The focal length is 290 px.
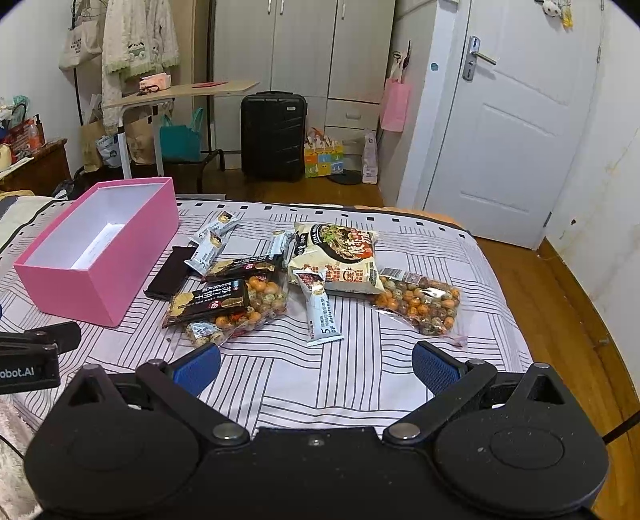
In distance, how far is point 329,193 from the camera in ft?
5.639

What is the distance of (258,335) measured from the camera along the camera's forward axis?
37.5 centimetres

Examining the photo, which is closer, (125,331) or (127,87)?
(125,331)

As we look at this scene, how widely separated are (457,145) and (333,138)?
0.870 meters

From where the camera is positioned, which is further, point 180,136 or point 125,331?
point 180,136

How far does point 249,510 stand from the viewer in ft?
0.117

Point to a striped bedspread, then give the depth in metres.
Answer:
[320, 384], 0.332 metres

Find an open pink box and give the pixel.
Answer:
[100, 280]

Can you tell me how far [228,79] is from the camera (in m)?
1.444

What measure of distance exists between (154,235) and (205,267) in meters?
0.121

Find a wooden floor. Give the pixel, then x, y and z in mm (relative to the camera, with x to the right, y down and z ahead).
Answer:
(560, 320), at (1223, 210, 1098)

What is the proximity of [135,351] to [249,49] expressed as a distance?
1.760 metres

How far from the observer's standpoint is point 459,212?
1.423 m

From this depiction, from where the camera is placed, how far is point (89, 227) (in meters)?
0.500

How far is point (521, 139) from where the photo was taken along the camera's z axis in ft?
3.593

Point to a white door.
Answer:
[520,140]

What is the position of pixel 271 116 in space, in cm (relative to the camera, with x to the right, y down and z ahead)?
(-24.3, -89.7, 146.0)

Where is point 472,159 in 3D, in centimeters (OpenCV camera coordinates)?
(76.6, -58.3, 122.4)

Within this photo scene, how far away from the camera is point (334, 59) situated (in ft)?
4.712

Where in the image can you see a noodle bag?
(336, 256)

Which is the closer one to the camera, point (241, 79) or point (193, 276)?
point (193, 276)

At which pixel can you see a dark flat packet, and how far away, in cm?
[172, 272], 44.8 cm

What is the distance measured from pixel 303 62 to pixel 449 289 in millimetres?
1684
